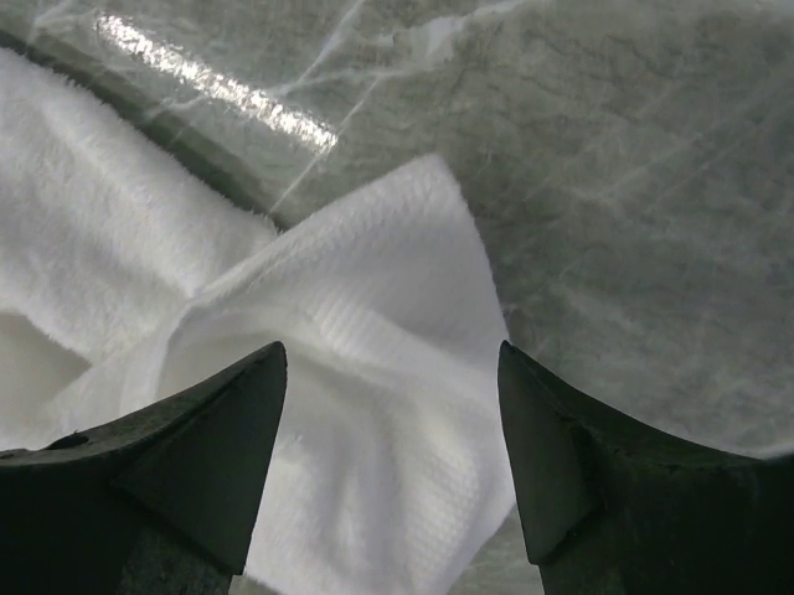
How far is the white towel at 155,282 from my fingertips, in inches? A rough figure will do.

4

